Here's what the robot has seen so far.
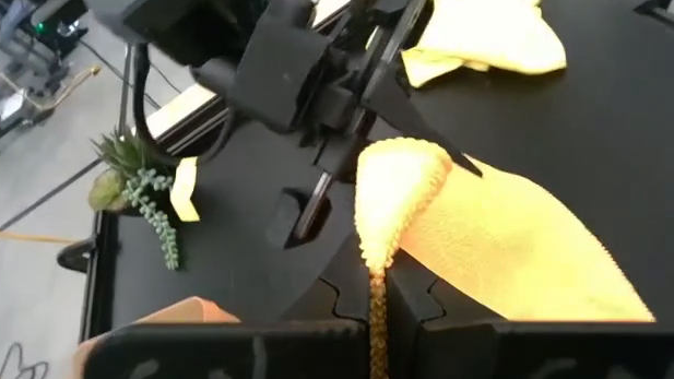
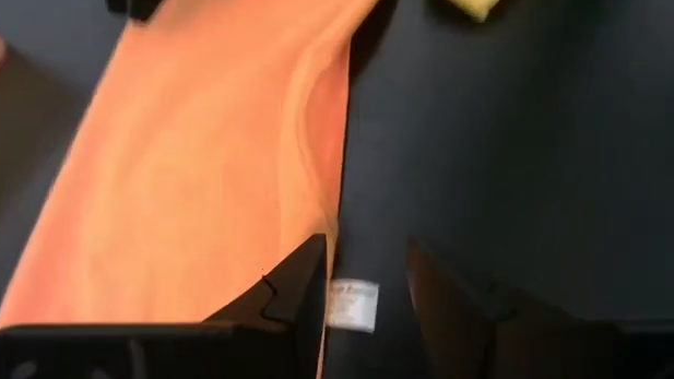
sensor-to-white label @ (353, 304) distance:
0.18m
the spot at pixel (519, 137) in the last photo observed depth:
0.20m
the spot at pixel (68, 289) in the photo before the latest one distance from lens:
2.03m
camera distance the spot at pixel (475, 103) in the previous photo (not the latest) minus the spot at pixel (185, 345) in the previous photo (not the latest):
0.34m
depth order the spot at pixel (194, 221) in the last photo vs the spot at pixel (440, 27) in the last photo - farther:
the spot at pixel (440, 27) in the last photo
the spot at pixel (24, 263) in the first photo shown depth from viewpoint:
2.38m
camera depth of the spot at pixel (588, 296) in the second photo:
0.16m
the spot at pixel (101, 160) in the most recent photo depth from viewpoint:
0.22m
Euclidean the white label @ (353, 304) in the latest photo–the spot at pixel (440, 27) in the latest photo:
0.19m
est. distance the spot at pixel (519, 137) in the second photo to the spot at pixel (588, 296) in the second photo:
0.09m
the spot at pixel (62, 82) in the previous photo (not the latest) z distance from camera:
3.71m
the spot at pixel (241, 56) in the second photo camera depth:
0.25m
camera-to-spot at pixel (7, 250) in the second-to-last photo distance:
2.56m
